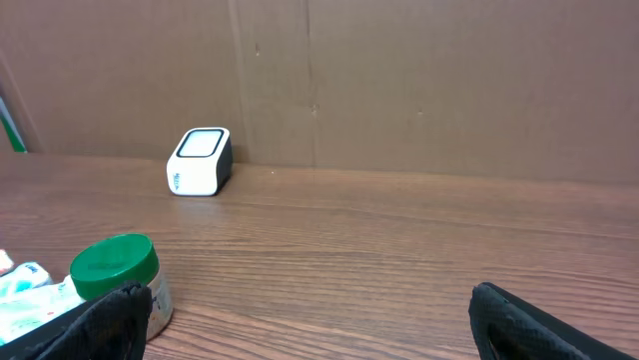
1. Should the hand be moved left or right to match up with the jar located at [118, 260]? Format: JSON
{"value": "left"}
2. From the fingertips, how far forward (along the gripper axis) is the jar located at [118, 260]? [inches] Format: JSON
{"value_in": 5.9}
